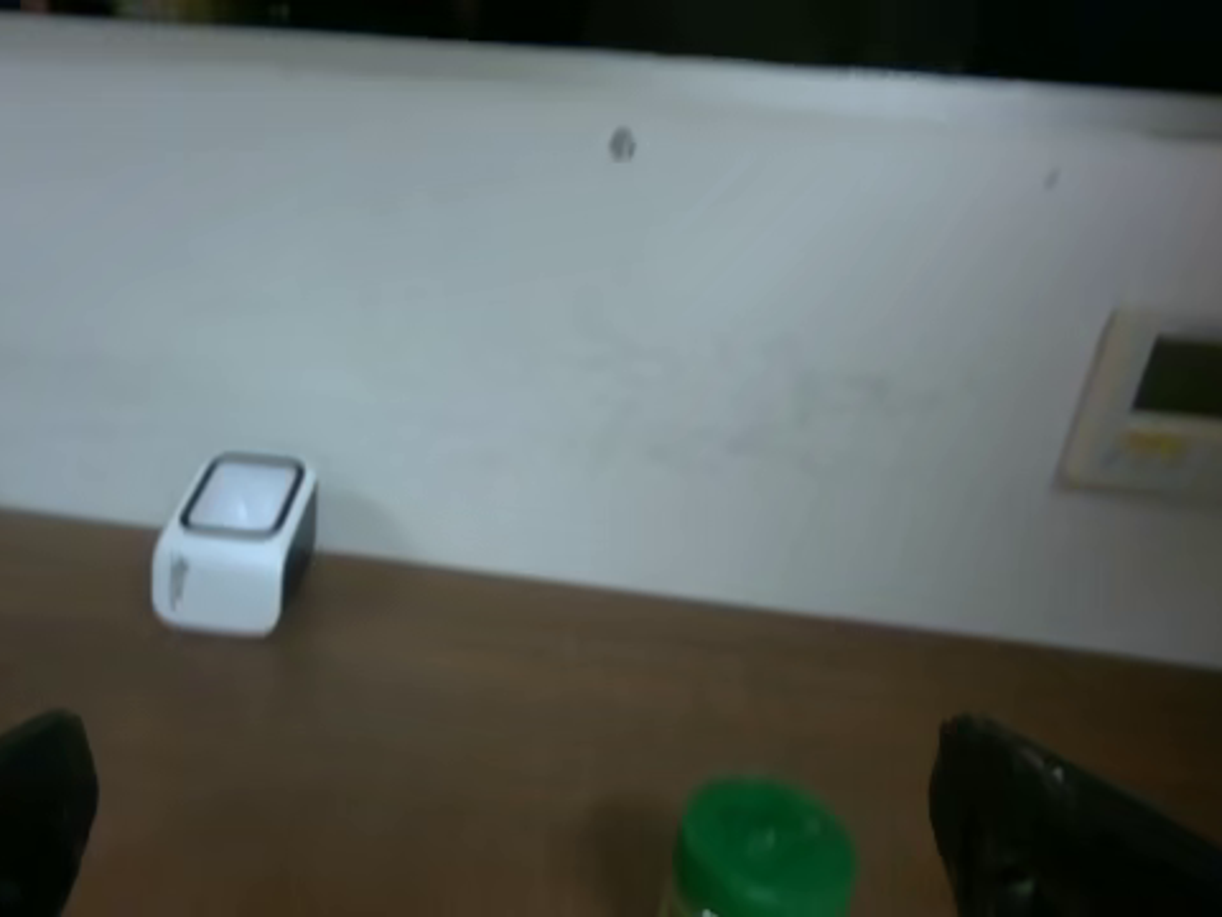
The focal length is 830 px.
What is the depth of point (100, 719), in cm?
47.3
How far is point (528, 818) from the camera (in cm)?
42.8
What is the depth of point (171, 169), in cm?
60.4
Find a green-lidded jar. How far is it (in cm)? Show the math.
Pixel: (767, 849)
Edge pixels: (675, 846), (851, 846)
Size in pixels = 851 − 675 = 176 px
Physical size ≈ 6.7 cm
Depth = focal length × physical size ÷ size in pixels = 830 × 6.7 ÷ 176 = 31.6 cm
